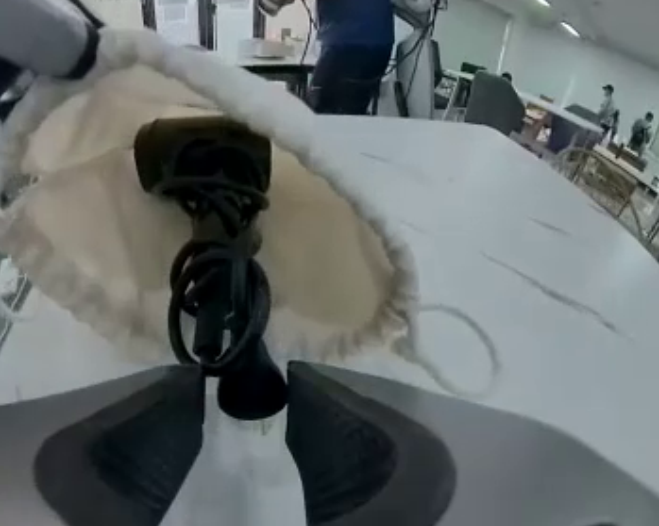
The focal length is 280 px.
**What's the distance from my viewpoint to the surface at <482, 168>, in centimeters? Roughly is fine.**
About 40 cm

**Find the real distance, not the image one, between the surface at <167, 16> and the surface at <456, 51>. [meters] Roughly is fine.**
About 5.13 m

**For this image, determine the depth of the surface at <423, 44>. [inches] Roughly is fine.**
About 35 in

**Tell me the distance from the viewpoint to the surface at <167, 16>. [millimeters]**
About 2408 mm

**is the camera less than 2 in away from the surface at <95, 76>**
Nope

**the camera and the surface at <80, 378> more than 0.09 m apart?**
Yep

